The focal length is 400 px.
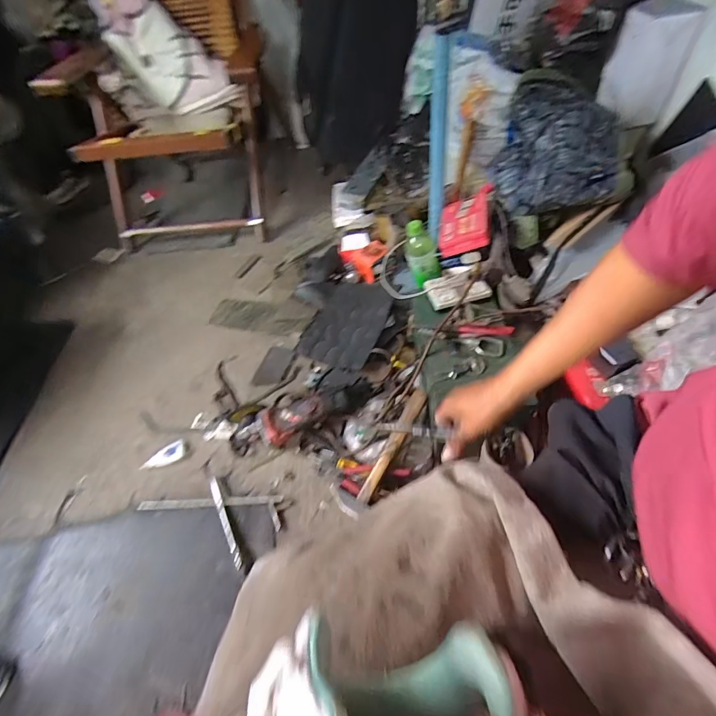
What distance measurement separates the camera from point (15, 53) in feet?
3.844

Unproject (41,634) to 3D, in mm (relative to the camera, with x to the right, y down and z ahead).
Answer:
(-481, 421, 613)

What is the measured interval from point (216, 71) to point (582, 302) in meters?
1.130

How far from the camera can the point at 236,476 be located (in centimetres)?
79.1

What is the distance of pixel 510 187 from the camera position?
80.1 centimetres

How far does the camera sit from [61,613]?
0.629 m

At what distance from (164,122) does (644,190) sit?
3.780ft

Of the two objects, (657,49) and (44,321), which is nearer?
(657,49)

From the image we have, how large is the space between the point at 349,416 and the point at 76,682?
0.570 metres

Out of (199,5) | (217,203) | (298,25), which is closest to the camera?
(199,5)

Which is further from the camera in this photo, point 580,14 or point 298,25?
point 298,25

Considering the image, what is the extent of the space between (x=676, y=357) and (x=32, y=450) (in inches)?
47.82

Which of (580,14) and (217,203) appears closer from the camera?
(580,14)

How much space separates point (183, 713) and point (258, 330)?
73.0 cm

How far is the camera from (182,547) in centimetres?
68.7

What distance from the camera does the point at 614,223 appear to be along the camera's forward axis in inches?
29.63

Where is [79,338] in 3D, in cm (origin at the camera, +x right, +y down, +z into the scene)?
(-70.4, -4.9, 101.7)

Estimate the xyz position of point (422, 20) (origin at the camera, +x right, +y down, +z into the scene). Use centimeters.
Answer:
(9.8, -51.6, 61.5)

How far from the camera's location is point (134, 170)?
1.246 meters

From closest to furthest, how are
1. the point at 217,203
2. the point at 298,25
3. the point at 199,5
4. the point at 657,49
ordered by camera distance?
1. the point at 657,49
2. the point at 199,5
3. the point at 298,25
4. the point at 217,203

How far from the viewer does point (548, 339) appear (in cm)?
42.9

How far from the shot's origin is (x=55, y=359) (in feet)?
3.244

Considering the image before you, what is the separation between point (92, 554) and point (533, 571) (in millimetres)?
730
